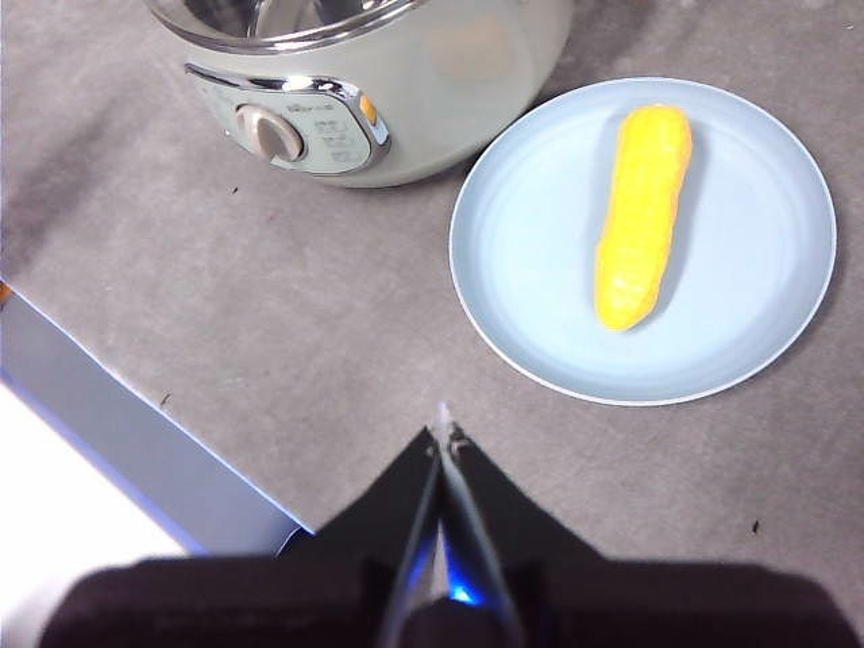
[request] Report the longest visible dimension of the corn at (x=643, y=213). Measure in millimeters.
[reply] 127 millimeters
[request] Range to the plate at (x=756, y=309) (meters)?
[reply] 0.32 meters
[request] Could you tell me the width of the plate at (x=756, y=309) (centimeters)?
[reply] 20 centimeters
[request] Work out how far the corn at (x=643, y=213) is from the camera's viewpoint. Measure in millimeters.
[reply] 319 millimeters
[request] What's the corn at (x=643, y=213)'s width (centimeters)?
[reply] 4 centimeters
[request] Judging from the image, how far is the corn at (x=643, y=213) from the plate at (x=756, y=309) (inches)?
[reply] 3 inches
